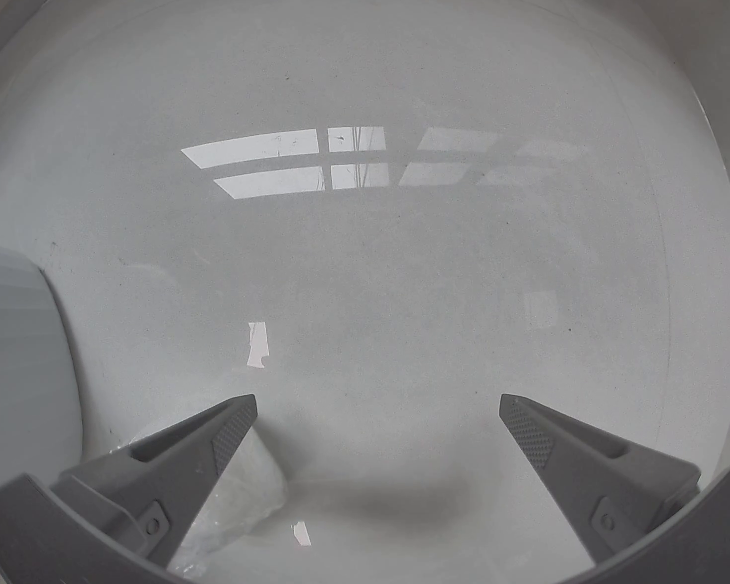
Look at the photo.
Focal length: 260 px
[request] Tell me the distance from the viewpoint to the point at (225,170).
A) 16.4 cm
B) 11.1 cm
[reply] A)
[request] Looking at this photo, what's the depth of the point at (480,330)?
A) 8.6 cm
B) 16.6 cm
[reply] B)
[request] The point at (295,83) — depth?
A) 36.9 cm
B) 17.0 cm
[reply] B)
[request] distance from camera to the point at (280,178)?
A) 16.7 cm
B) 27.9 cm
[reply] A)
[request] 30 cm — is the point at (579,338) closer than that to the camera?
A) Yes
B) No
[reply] A)
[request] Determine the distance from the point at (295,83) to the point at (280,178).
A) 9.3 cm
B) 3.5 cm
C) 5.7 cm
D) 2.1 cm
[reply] A)
